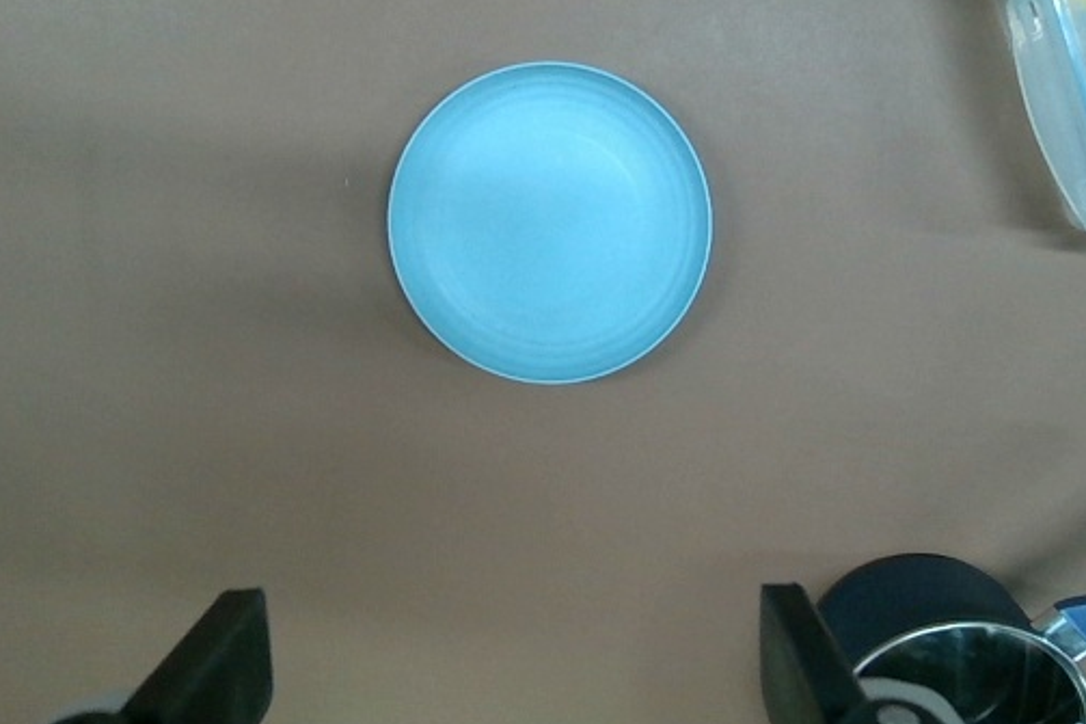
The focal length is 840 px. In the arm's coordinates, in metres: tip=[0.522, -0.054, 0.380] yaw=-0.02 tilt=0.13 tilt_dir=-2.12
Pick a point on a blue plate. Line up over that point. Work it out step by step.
Blue plate: pixel (551, 212)
Where the gripper would land: (588, 254)
Gap right in the image ≈ -0.023 m
Gap up in the image ≈ 0.027 m
Image right, in the arm's axes = (cos(yaw), sin(yaw)) = (cos(-0.02), sin(-0.02)) = (1.000, -0.020)
Image up, in the arm's axes = (-sin(yaw), cos(yaw)) = (0.020, 1.000)
Move = gap right · image right + gap up · image up = -0.023 · (1.000, -0.020) + 0.027 · (0.020, 1.000) = (-0.022, 0.027) m
Goal = tip + move = (0.522, -0.054) + (-0.022, 0.027) = (0.500, -0.027) m
Distance to move = √((-0.022)² + 0.027²) = 0.035 m
Lined up already (within 0.02 m)? 0.035 ≥ 0.02, so no
